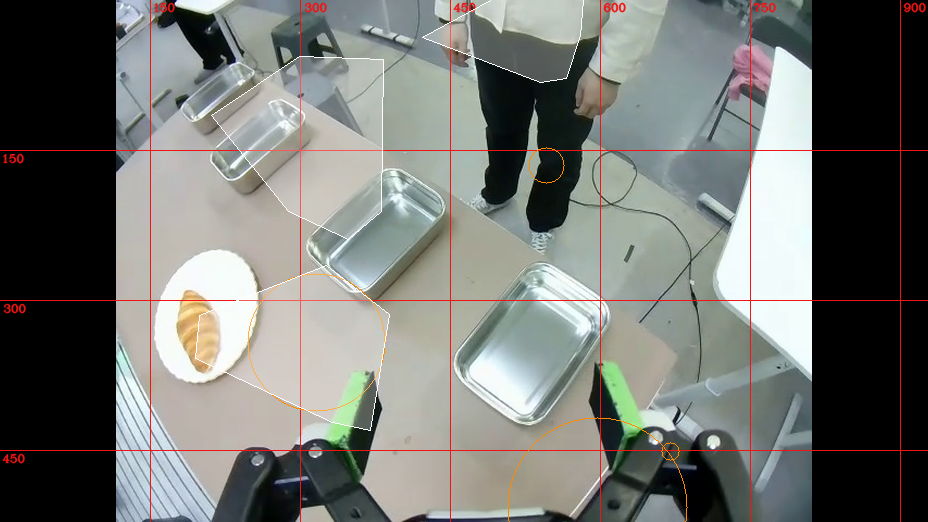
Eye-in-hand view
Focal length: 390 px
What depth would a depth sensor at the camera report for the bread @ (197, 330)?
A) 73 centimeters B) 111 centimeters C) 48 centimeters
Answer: C) 48 centimeters
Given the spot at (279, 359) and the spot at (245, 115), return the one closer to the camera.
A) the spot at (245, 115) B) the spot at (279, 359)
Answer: B) the spot at (279, 359)
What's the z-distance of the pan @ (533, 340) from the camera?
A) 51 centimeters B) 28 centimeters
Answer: A) 51 centimeters
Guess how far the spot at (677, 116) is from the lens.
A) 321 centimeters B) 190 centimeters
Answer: B) 190 centimeters
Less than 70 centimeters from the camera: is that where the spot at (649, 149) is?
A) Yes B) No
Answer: B) No
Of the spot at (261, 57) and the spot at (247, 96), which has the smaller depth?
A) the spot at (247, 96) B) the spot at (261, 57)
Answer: A) the spot at (247, 96)
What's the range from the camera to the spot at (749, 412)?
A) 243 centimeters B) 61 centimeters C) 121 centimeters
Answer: C) 121 centimeters
